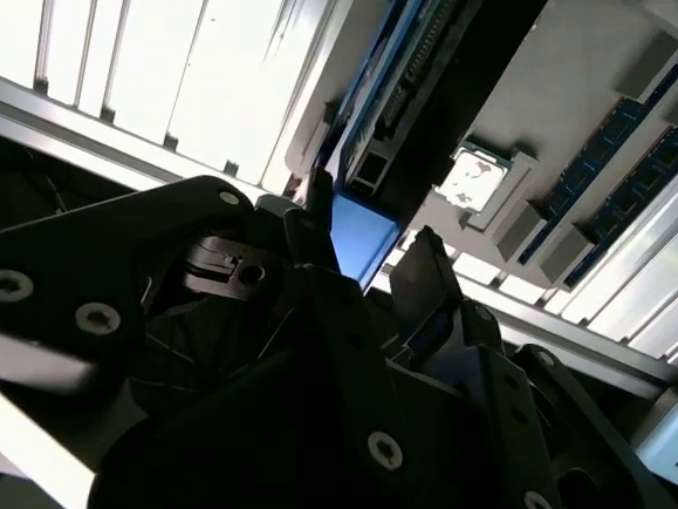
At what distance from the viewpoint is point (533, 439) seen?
0.269ft

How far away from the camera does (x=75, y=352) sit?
0.198 ft

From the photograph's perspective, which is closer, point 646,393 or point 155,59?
point 155,59

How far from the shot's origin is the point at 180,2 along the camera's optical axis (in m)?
0.24

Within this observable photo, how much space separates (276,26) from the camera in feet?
0.82

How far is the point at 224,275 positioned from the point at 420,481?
62 millimetres

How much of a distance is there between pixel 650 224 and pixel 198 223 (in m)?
0.32

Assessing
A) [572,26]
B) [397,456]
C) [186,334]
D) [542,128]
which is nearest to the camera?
[397,456]

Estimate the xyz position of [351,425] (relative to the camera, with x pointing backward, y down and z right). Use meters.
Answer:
(-0.065, 0.024, 0.002)

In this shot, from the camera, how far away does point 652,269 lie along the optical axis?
12.79 inches

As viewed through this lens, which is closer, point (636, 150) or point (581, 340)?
point (636, 150)

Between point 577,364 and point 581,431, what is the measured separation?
305 mm

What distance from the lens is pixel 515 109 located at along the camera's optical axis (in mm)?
265

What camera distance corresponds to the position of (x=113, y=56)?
10.20 inches

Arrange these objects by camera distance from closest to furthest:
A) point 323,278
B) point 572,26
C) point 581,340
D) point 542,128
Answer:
point 323,278 → point 572,26 → point 542,128 → point 581,340

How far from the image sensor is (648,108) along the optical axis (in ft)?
0.79

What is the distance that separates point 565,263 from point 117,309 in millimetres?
285

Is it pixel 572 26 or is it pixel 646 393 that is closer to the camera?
pixel 572 26

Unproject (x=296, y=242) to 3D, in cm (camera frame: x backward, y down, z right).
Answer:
(-10.7, -0.3, -1.0)

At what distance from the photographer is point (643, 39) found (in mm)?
246

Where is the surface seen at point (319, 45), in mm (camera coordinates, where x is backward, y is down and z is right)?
(-256, -116, -11)

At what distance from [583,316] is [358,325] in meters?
0.32

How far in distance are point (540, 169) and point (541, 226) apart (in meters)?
0.04
